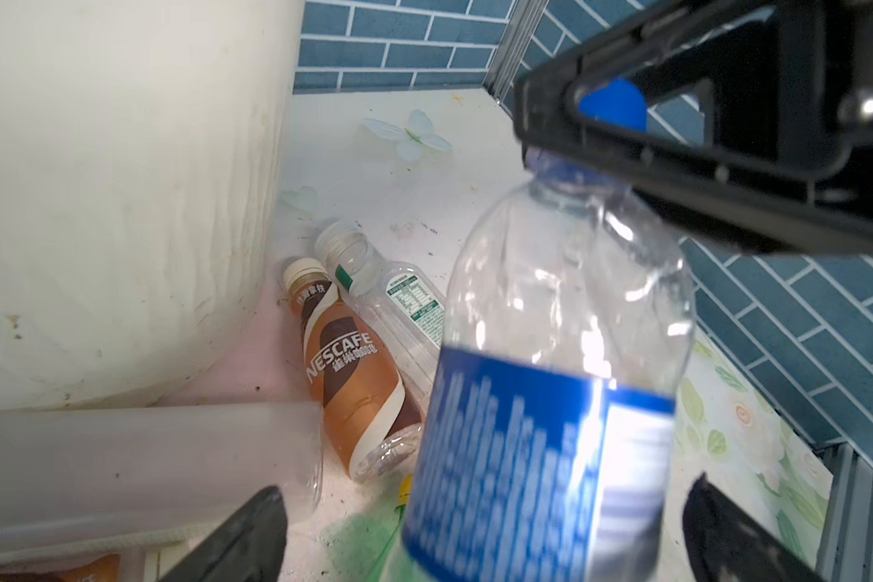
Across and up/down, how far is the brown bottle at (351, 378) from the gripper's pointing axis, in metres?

0.081 metres left, 0.088 metres down

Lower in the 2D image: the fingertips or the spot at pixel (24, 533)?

The spot at pixel (24, 533)

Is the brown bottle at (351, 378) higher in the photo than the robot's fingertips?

Yes

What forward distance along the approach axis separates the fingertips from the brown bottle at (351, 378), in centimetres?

Approximately 14.1 centimetres

